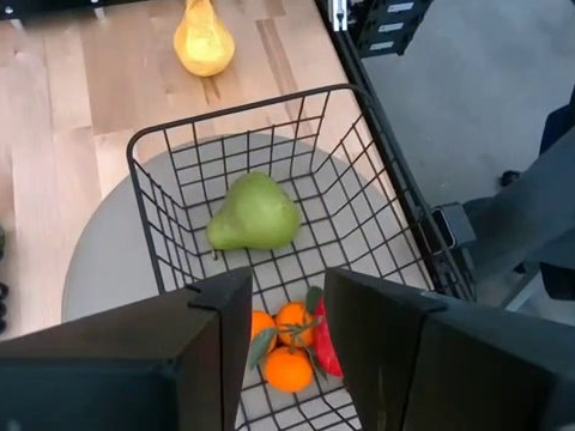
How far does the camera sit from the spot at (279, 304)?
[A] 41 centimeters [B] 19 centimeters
A

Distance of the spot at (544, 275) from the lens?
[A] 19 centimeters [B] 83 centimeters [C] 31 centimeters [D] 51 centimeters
B

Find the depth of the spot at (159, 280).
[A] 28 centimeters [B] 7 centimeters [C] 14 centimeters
A

